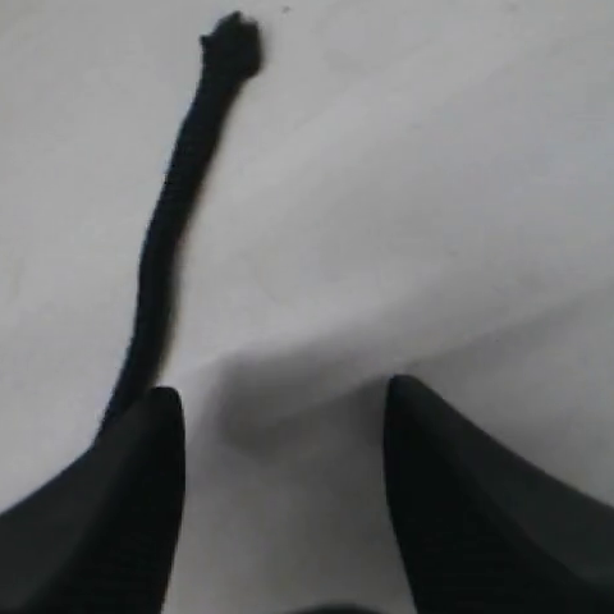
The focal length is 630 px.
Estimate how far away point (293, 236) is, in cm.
13.1
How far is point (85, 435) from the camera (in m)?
0.145
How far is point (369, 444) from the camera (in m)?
0.128
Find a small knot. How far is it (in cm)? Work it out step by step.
Pixel: (230, 47)
Edge pixels: (203, 50), (260, 43)
Size in the image = sqrt((260 - 203)^2 + (50 - 43)^2) = 57 px
Actual size ≈ 1.2 cm
Depth = focal length * actual size / size in the image = 630 * 1.2 / 57 = 13.3 cm
